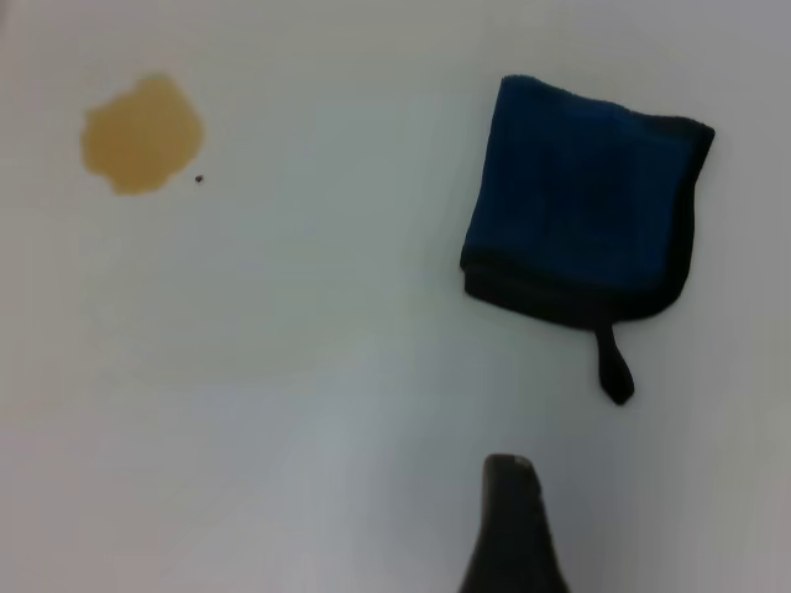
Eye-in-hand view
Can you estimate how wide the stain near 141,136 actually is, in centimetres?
about 6.4 centimetres
